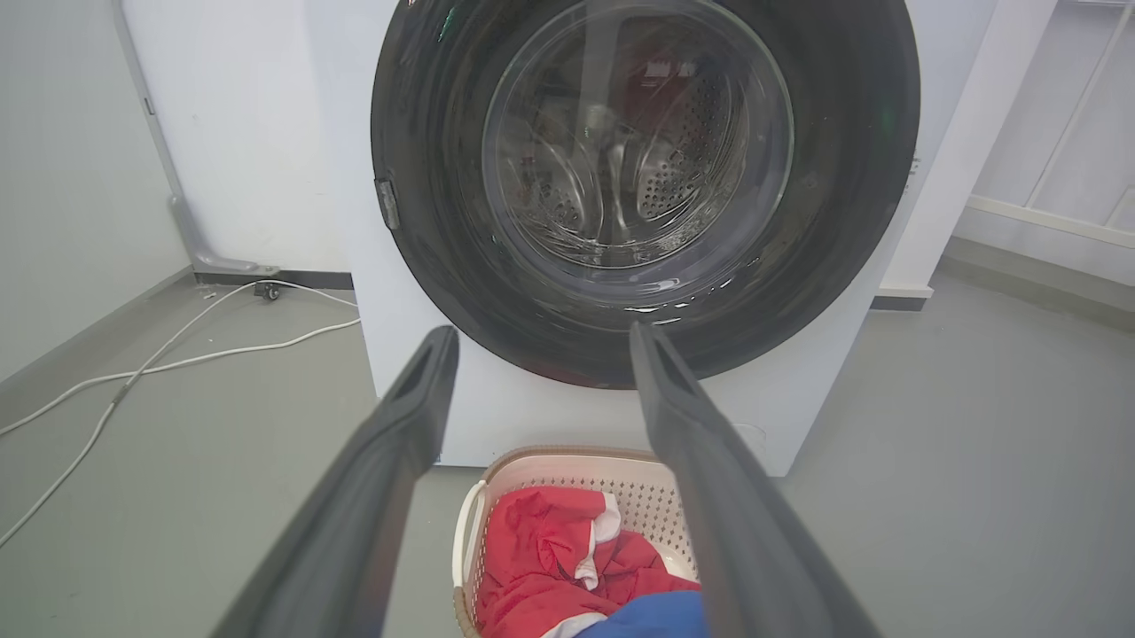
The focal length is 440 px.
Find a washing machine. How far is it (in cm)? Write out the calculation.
Position in the image: (616, 162)
Edges: (344, 237), (898, 237)
Size in the image = 898 − 344 = 554 px
Real size ≈ 59.6 cm
Depth = focal length × real size / size in the image = 440 × 59.6 / 554 = 47.3 cm
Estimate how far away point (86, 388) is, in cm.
79.6
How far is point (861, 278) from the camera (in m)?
0.483
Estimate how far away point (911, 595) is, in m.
0.544
